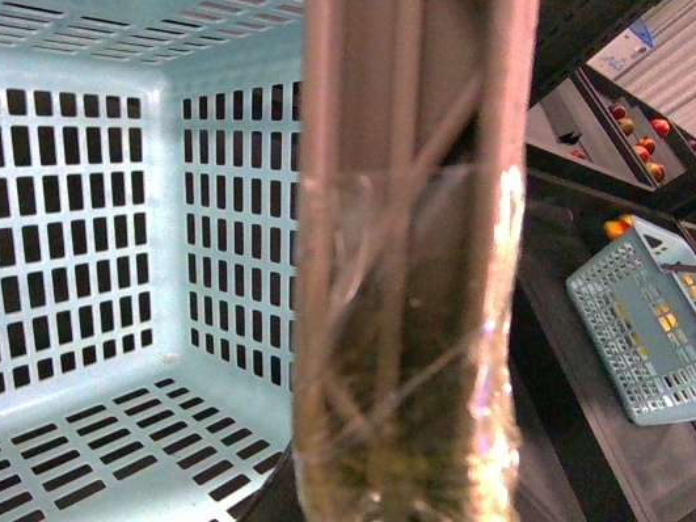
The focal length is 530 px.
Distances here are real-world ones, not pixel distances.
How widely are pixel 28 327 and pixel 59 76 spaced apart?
0.466ft

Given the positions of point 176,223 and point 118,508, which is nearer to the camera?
point 118,508

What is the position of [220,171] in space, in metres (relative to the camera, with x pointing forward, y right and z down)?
(0.309, -0.076, -0.054)

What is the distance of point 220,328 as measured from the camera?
337 mm

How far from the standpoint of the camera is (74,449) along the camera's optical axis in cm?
27.3

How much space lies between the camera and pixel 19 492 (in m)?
0.24

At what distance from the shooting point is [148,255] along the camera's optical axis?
1.113 ft

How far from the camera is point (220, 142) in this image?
11.98 inches

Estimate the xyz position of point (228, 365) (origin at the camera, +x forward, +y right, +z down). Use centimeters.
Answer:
(33.7, -7.8, 6.8)

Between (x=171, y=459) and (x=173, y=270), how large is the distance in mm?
125

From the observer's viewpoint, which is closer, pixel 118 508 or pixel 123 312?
pixel 118 508

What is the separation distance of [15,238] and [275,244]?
14.4 centimetres

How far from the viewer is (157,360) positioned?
35.1 centimetres

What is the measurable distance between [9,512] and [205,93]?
0.772 ft

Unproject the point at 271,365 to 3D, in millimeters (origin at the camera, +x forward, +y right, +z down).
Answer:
(312, -46, 62)

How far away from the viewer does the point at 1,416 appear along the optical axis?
28.0 centimetres

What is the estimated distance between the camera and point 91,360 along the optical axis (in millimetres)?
319

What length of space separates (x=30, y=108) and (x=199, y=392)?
0.629 ft

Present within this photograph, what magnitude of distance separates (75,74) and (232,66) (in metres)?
0.09

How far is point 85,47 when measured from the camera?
253mm
